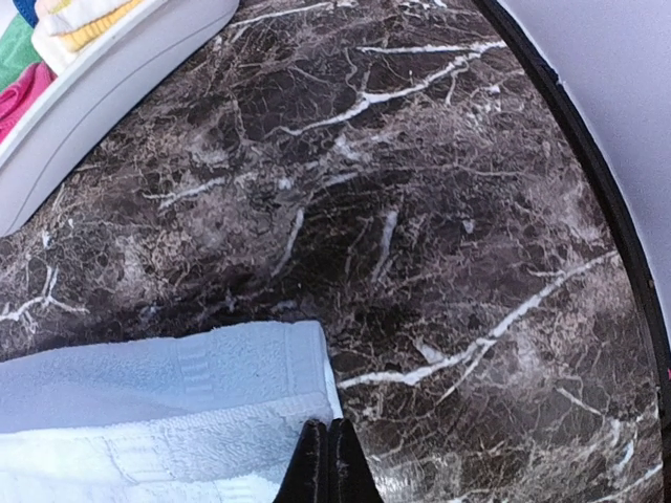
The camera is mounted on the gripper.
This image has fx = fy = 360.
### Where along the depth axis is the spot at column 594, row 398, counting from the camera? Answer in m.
Maybe 0.168 meters.

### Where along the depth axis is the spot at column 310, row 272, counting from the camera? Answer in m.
Approximately 0.200 meters.

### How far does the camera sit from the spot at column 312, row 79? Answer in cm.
Around 22.7 centimeters.

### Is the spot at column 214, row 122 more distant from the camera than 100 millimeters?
yes

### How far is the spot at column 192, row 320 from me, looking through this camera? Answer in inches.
Somewhere near 7.9 inches.

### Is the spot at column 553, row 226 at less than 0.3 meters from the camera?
yes

